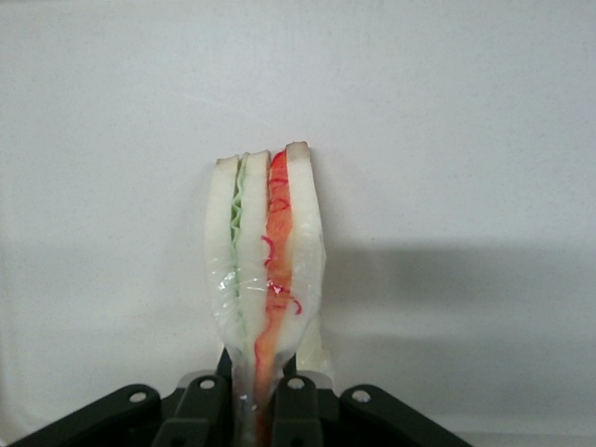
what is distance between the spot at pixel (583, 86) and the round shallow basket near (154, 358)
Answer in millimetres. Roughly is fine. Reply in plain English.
I can't tell, because I don't see any round shallow basket.
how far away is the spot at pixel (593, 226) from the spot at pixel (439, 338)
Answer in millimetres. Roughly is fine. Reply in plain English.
The vector from the spot at pixel (439, 338) to the spot at pixel (593, 226) has a length of 95 millimetres.
